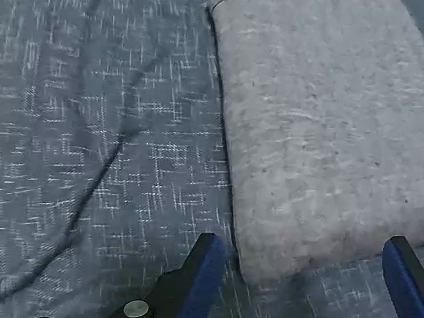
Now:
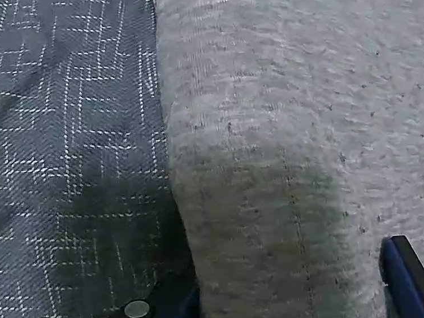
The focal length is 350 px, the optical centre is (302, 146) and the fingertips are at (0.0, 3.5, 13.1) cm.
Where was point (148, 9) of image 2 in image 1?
[211, 33]
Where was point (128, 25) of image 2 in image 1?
[201, 41]
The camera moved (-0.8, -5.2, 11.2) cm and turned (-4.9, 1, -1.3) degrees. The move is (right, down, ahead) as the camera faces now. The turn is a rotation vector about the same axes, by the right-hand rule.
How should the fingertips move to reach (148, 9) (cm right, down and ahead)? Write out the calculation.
Match in image 1: (211, 33)
Lens distortion: too large to triangulate
Estimated depth: about 13.1 cm
Right of the camera: about -6.6 cm
Down from the camera: about -5.8 cm
Offset = (right, down, depth) - fingertips = (-6.6, -5.8, 13.1) - (0.0, 3.5, 13.1) = (-6.6, -9.3, 0.0) cm
Between the fingers? no
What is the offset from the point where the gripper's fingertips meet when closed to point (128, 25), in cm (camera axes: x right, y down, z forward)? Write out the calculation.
Match in image 1: (201, 41)
Lens distortion: too large to triangulate
Estimated depth: about 12.3 cm
Right of the camera: about -7.0 cm
Down from the camera: about -4.9 cm
Offset = (right, down, depth) - fingertips = (-7.0, -4.9, 12.3) - (0.0, 3.5, 13.1) = (-7.0, -8.4, -0.8) cm
Between the fingers? no
